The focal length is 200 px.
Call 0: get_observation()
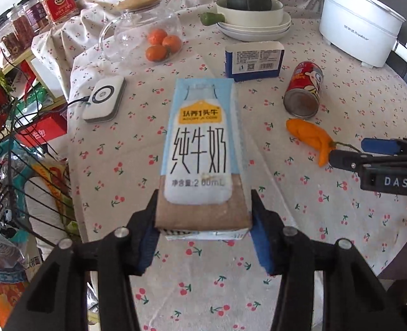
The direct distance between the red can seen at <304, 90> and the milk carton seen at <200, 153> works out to 18 centimeters.
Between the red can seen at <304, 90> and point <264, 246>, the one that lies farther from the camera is the red can seen at <304, 90>.
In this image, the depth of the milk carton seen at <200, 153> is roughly 11 centimeters.
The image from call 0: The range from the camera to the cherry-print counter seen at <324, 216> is 18 centimeters.
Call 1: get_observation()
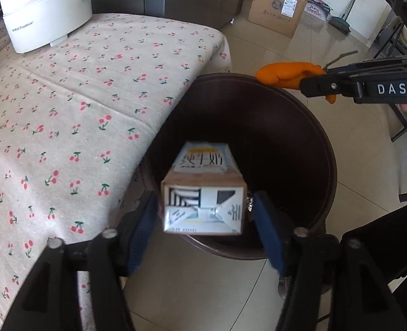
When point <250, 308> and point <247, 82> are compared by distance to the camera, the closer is point <247, 82>.
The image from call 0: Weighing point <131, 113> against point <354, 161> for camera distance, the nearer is point <354, 161>.
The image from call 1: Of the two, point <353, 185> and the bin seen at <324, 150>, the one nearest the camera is the bin seen at <324, 150>.
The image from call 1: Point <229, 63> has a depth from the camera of 34 centimeters.
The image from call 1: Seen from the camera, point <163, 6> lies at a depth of 38 centimeters.
